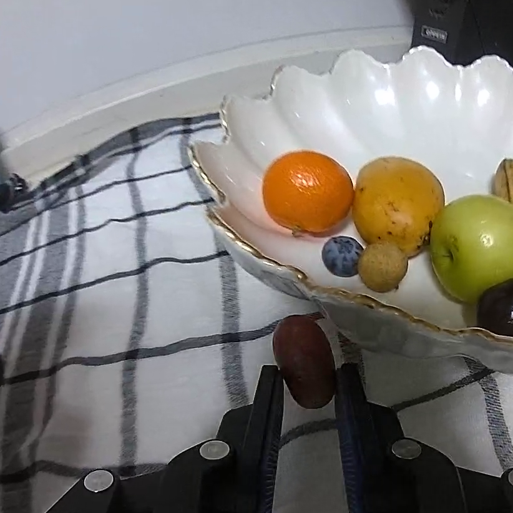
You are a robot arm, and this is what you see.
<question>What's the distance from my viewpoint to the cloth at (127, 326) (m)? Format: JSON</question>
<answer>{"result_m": 0.194}</answer>
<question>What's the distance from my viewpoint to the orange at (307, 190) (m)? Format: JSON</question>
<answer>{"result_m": 0.184}</answer>
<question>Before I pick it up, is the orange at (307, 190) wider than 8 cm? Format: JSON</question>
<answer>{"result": false}</answer>
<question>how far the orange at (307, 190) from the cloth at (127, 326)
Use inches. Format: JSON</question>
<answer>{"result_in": 4.8}</answer>
